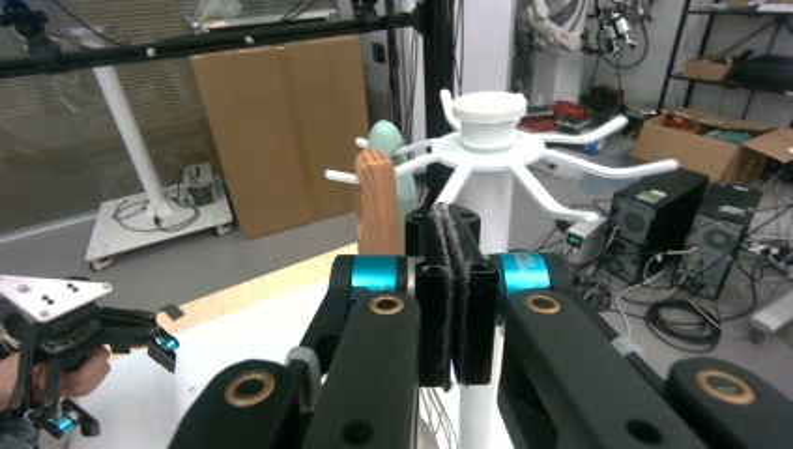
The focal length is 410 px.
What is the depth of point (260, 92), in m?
1.784
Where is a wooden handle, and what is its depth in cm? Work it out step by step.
Pixel: (378, 217)
Endpoints: (356, 203), (397, 201)
Apparent size = √((397 − 356)² + (203 − 201)²) = 41 px
Actual size ≈ 1.4 cm
Distance = focal length × actual size ÷ apparent size = 410 × 1.4 ÷ 41 = 14.0 cm
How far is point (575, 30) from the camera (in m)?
2.453
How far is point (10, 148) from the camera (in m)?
2.082
